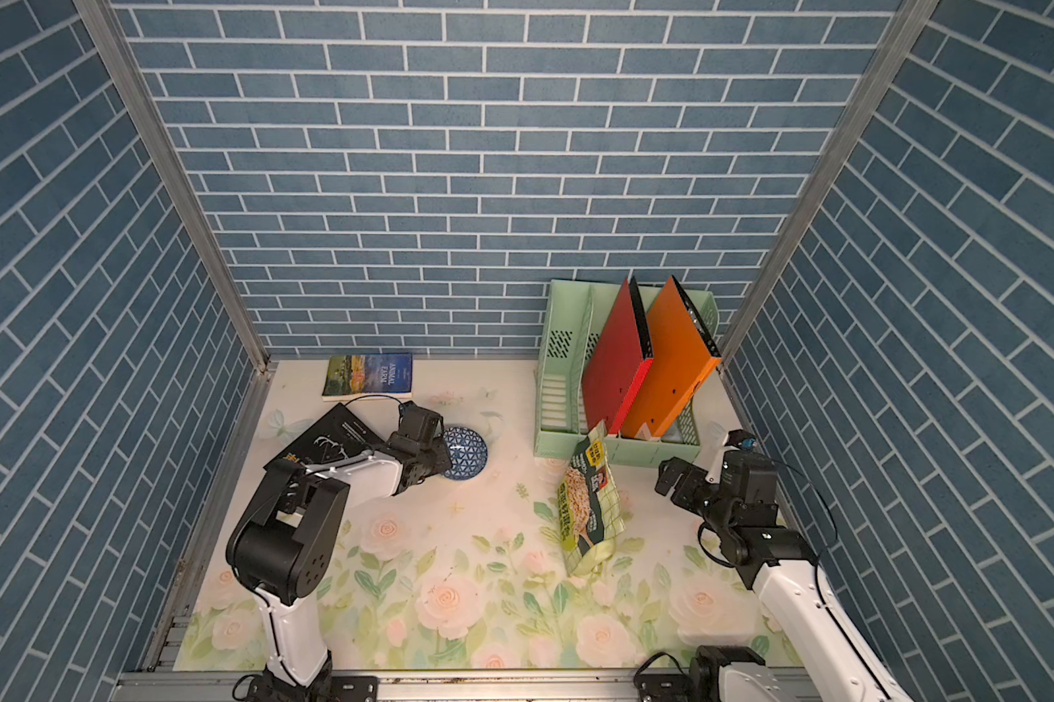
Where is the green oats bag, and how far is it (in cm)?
(590, 523), 81.0 cm
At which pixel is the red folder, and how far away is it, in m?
(614, 375), 0.832 m
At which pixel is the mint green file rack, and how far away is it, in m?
(575, 314), 1.064 m
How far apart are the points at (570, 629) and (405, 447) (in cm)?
41.8
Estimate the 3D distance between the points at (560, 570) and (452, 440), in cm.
33.3
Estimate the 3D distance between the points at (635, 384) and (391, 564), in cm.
54.8
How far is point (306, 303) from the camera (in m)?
1.137
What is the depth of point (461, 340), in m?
1.234
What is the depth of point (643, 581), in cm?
88.0
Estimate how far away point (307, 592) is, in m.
0.518
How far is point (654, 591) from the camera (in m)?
0.869
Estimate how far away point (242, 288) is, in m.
1.109
